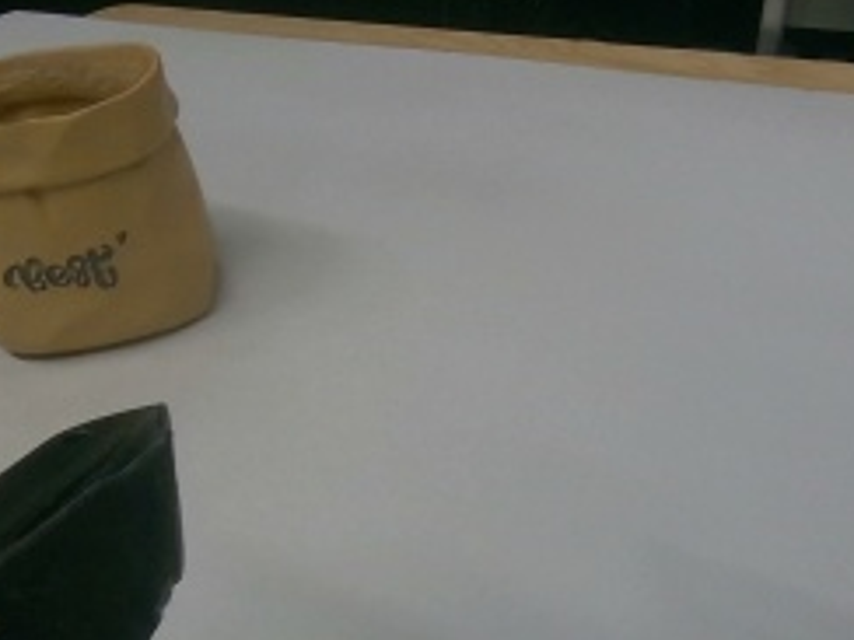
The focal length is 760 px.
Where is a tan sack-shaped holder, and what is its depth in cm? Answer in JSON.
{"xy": [64, 190], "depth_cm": 21.4}
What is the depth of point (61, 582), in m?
0.065
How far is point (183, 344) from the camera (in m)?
0.250
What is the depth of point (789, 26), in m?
1.580
